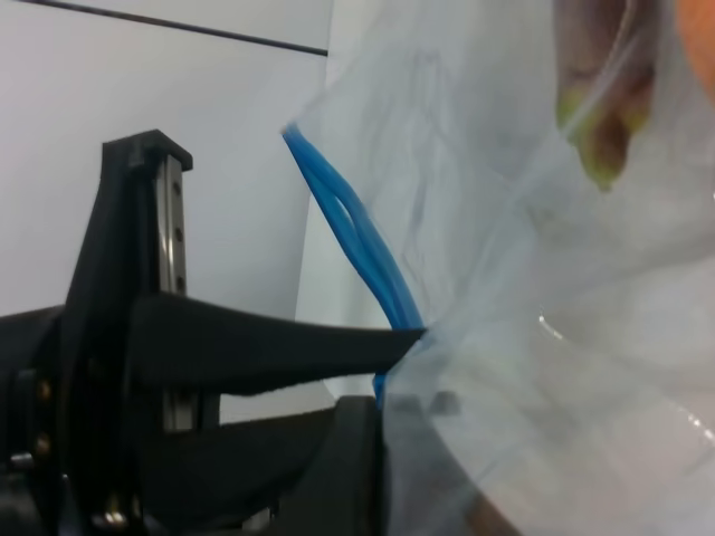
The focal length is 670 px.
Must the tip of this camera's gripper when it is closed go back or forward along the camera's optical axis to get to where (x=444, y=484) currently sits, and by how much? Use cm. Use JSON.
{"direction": "back", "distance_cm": 3.2}

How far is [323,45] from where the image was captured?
76.8 centimetres

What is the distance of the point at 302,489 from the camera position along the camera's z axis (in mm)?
87

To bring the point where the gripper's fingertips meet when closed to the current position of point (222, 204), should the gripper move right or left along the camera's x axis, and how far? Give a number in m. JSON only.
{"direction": "left", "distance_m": 0.160}

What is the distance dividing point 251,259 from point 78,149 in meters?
0.225

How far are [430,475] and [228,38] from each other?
0.727 metres

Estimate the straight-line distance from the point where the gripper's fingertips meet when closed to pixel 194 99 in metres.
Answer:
0.692

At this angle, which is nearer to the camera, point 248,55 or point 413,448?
point 413,448

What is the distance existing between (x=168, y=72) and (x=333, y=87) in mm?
180

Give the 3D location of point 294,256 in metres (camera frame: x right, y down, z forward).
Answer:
(-0.075, -0.020, 0.826)

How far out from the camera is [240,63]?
0.750 metres

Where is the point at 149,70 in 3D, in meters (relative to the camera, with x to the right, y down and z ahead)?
(-0.222, -0.217, 0.730)

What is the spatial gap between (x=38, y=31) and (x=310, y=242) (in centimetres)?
35.6

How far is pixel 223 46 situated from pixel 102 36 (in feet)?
0.409

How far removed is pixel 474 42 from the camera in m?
0.431

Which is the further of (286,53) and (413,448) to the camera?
(286,53)

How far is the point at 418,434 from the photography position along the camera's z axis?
10.0 centimetres

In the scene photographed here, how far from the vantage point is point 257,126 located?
2.536 feet

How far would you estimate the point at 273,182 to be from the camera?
79.5cm

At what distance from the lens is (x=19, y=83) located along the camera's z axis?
70.4 centimetres

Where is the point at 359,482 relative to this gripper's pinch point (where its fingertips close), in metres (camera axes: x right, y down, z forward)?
(-0.004, -0.003, -0.032)

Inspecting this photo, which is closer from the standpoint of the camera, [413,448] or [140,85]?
[413,448]

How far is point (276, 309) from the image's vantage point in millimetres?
841

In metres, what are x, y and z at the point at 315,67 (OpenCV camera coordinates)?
(-0.045, -0.234, 0.771)

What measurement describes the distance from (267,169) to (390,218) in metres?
0.294
